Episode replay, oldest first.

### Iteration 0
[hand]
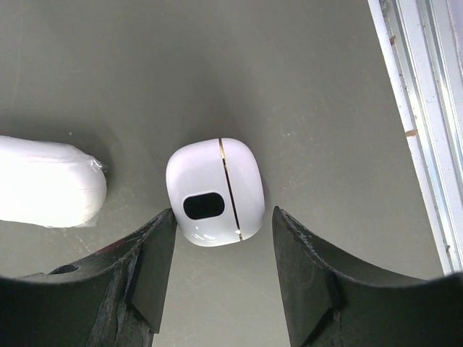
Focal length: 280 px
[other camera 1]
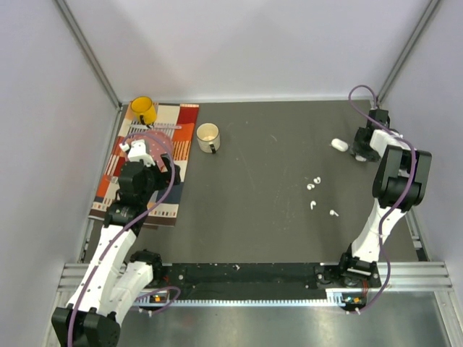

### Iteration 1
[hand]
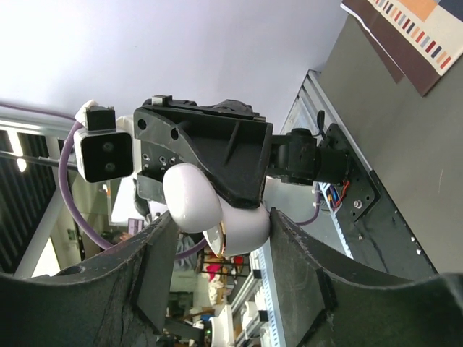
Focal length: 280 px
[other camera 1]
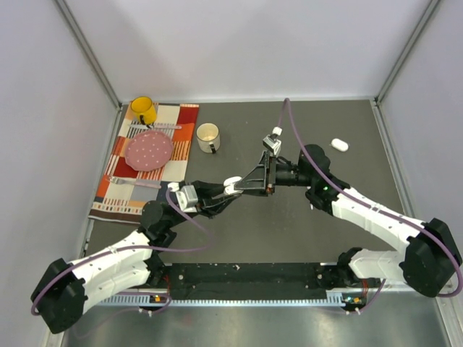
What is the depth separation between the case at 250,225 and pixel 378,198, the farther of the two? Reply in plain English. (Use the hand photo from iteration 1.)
Pixel 378,198 is more remote from the camera than the case at 250,225 by 29.6 cm.
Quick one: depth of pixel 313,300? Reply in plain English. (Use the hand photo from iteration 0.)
The estimated depth of pixel 313,300 from the camera is 8.0 cm.
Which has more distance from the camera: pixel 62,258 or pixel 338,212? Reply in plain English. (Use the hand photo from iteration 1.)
Measured from the camera, the farther of pixel 338,212 and pixel 62,258 is pixel 62,258.
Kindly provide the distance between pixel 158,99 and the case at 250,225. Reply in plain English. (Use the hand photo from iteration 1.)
Measured point to point, pixel 158,99 and the case at 250,225 are 13.1 cm apart.
